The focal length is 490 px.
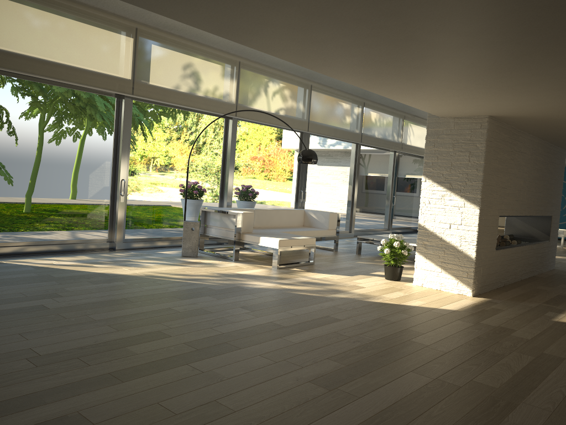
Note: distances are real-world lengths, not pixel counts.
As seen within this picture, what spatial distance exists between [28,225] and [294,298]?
11.4 ft

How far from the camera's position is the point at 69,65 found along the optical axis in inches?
230

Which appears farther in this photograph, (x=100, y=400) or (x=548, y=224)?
(x=548, y=224)

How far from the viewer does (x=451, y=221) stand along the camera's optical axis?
5.46 metres

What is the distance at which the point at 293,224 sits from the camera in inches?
323

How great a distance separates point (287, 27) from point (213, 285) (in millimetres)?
2906

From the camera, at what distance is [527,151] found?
639cm

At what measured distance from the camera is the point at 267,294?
470cm

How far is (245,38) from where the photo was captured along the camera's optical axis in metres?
3.06

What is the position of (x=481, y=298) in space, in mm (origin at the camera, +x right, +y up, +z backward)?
(2125, -989, -5255)

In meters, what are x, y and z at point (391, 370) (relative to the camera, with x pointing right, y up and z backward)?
(0.65, -0.99, -2.94)

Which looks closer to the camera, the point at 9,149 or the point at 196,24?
the point at 196,24

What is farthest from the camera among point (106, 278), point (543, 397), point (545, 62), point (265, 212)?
point (265, 212)

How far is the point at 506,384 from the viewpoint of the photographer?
2845mm

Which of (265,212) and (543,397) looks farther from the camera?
(265,212)

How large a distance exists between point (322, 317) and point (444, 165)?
2.53 meters

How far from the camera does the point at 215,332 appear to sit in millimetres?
3414

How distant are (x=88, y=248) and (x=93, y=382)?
14.0 feet

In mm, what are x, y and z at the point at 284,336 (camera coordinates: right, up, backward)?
(14, -916, -3441)

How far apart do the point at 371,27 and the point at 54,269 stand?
411cm

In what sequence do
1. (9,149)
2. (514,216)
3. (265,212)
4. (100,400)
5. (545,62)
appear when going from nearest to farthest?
1. (100,400)
2. (545,62)
3. (9,149)
4. (514,216)
5. (265,212)

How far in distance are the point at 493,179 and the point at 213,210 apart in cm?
360

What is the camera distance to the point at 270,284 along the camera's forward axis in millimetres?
5199
